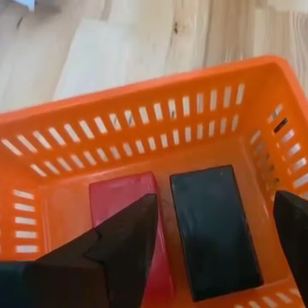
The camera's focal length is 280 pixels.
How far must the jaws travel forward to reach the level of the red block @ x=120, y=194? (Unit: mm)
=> 31 mm from the fingertips.
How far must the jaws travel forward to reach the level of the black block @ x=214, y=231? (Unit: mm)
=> 18 mm from the fingertips.
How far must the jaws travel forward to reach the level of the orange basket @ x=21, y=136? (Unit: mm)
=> 23 mm from the fingertips.
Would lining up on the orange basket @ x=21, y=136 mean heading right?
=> No
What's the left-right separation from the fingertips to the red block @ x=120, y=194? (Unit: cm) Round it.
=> Roughly 5 cm to the left for the red block @ x=120, y=194.
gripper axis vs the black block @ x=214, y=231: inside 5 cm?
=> Yes
